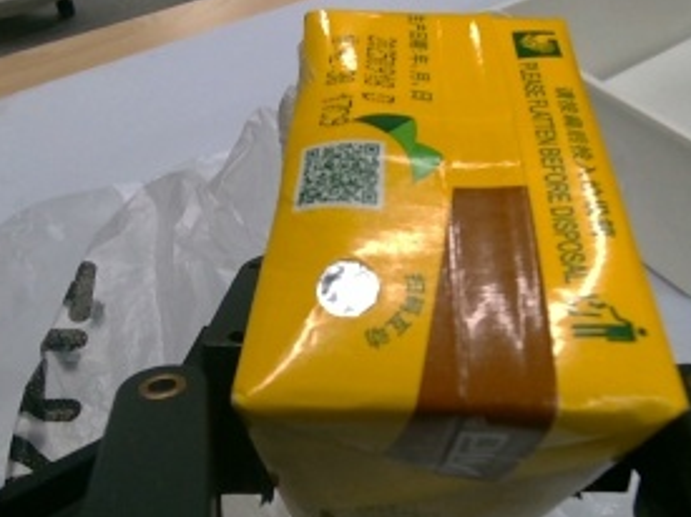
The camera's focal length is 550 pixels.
Question: How far away from the viewer does the carton @ (440, 272) sit (millimetres)?
Answer: Its depth is about 67 mm.

Question: Which of the two, the spot at pixel (393, 294) or the spot at pixel (31, 21), is further from the camera?
Answer: It's the spot at pixel (31, 21).

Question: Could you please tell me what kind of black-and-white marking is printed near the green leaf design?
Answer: It is a QR code.

Question: How far is the spot at pixel (440, 227) from me, looking through this camera (millimetres)?
Answer: 70 mm.

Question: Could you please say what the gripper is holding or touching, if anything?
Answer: The gripper appears to be holding a yellow, box-shaped drink carton with a brown band.

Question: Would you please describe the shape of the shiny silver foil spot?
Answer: The silver foil spot is round.

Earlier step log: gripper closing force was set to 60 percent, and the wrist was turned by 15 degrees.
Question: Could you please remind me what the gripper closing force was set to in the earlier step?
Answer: 60 percent

